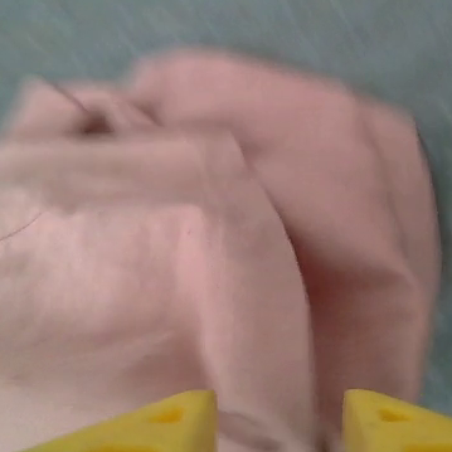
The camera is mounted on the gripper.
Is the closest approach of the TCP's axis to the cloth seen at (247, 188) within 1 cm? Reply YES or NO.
NO
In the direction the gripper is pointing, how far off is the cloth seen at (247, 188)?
155 mm
